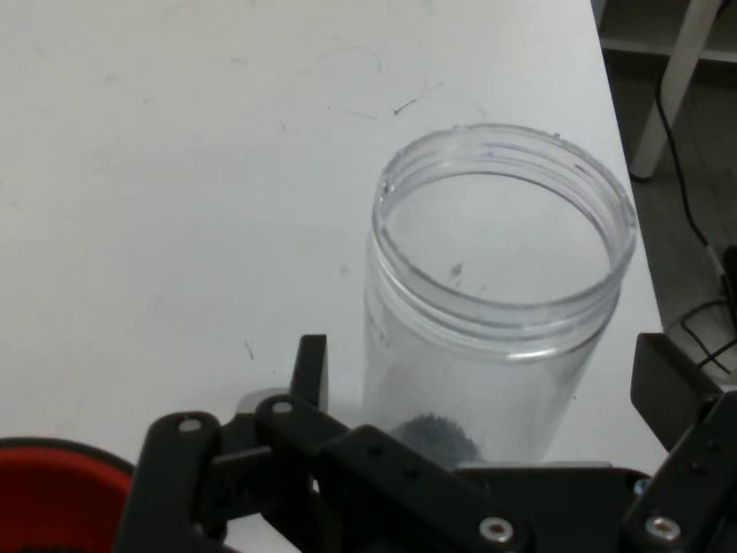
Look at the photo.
1. As seen in the photo, which lies farther from the camera: the surface at (x=509, y=22) or the surface at (x=585, y=126)?
surface at (x=509, y=22)
2. As seen in the photo, which lies farther from the camera: the surface at (x=698, y=283) or the surface at (x=85, y=60)?
surface at (x=698, y=283)
3. As seen in the photo, which lies farther from the camera: the surface at (x=129, y=58) or the surface at (x=149, y=274)?
surface at (x=129, y=58)
4. Distance of the surface at (x=585, y=126) relative to the surface at (x=129, y=58)? In millimetres, please.
312
5. Where along the depth axis is the surface at (x=321, y=144), counting from the camera? In millimetres, please.
435
